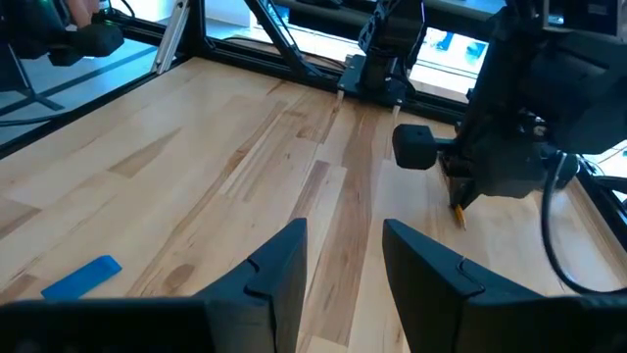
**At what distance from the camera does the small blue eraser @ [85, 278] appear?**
~25 centimetres

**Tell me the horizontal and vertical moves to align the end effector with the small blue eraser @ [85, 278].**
20 centimetres to the left; 11 centimetres down

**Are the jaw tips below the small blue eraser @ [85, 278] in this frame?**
no

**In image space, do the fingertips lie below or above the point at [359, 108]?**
below

